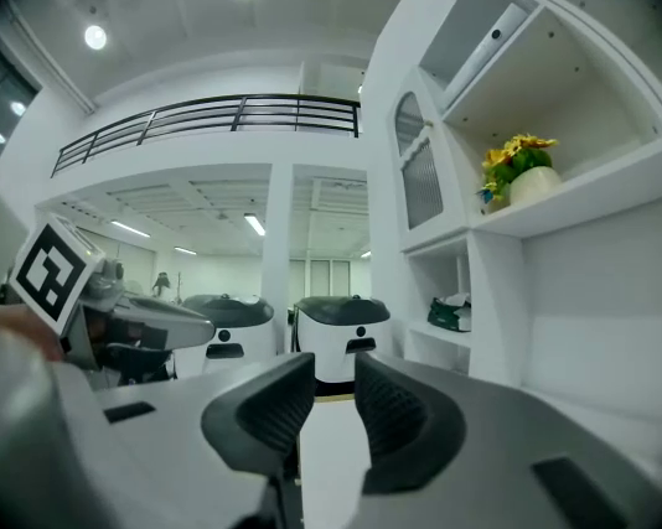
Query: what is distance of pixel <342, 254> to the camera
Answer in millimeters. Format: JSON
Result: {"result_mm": 4943}
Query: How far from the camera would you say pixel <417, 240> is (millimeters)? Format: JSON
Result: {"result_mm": 532}
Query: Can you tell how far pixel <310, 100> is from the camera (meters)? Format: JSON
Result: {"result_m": 2.019}
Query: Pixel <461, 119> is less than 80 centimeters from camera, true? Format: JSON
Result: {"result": true}
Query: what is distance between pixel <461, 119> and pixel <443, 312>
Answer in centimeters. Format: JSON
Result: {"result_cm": 55.0}
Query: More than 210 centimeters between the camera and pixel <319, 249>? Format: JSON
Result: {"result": true}
